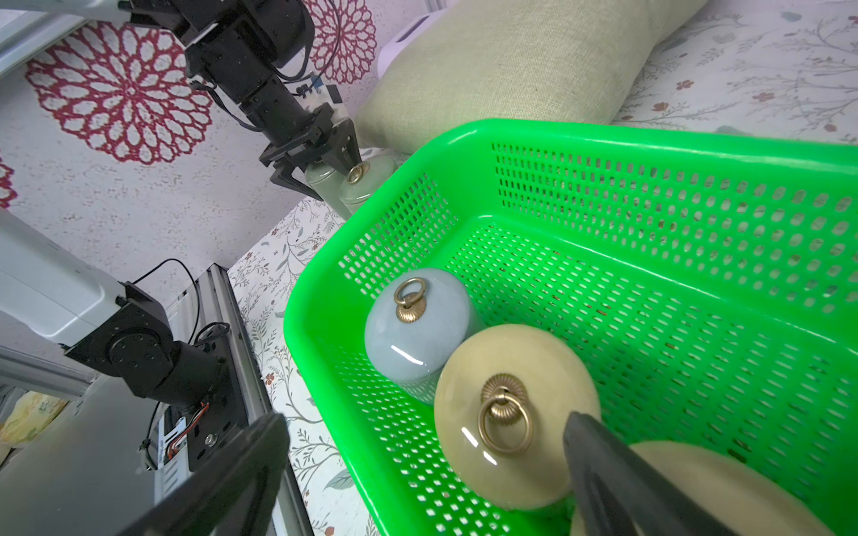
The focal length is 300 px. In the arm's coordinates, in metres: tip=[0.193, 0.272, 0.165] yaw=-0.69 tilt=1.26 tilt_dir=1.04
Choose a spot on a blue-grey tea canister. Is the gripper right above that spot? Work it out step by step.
Blue-grey tea canister: pixel (418, 324)
Where the gripper would land: (484, 472)
Offset right in the image ≈ -0.032 m
Offset up in the image ≈ 0.077 m
Image right, in the arm's axes = (cos(yaw), sin(yaw)) = (cos(-0.69), sin(-0.69)) = (0.771, -0.637)
Image up, in the arm's axes = (-sin(yaw), cos(yaw)) = (0.637, 0.771)
Move = offset right * image right + offset up * image up = -0.032 * (0.771, -0.637) + 0.077 * (0.637, 0.771) = (0.024, 0.080) m
Target = tip + move = (0.193, 0.272) + (0.024, 0.080) = (0.217, 0.352) m
Length of the move = sqrt(0.024^2 + 0.080^2) = 0.084 m
Lined up (within 0.02 m)? 0.084 >= 0.02, so no
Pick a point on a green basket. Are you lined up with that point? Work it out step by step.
Green basket: pixel (604, 135)
Where the gripper would land: (484, 472)
Offset right in the image ≈ 0.116 m
Offset up in the image ≈ 0.184 m
Image right, in the arm's axes = (cos(yaw), sin(yaw)) = (cos(-0.69), sin(-0.69)) = (0.771, -0.637)
Image up, in the arm's axes = (-sin(yaw), cos(yaw)) = (0.637, 0.771)
Move = offset right * image right + offset up * image up = 0.116 * (0.771, -0.637) + 0.184 * (0.637, 0.771) = (0.207, 0.068) m
Target = tip + move = (0.193, 0.272) + (0.207, 0.068) = (0.400, 0.340) m
Length of the move = sqrt(0.207^2 + 0.068^2) = 0.218 m
Lined up (within 0.02 m)? 0.218 >= 0.02, so no
